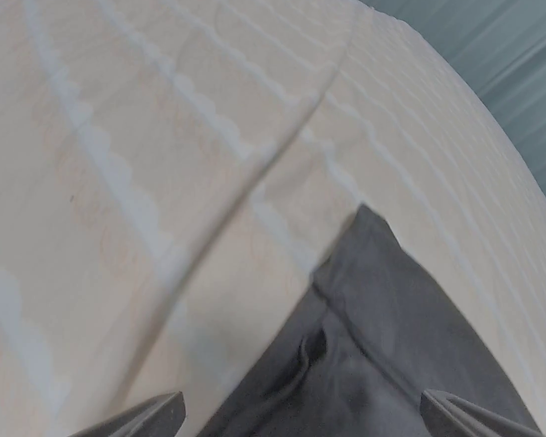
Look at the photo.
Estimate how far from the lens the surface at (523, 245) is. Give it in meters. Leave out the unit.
0.338

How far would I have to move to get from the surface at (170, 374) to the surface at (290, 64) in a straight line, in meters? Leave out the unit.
0.298

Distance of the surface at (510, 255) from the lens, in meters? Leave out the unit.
0.292

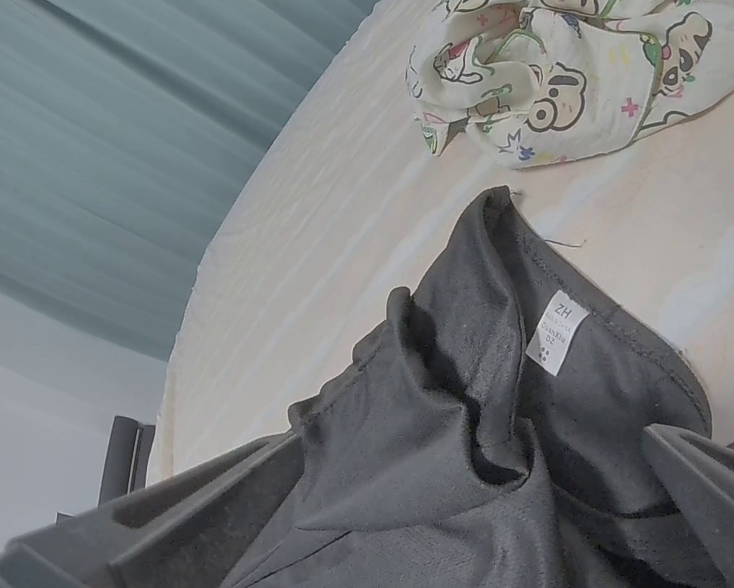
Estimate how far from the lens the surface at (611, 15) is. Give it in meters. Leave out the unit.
0.130

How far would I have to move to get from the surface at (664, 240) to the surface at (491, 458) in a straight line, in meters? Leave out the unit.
0.105

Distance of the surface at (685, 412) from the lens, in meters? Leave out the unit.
0.086

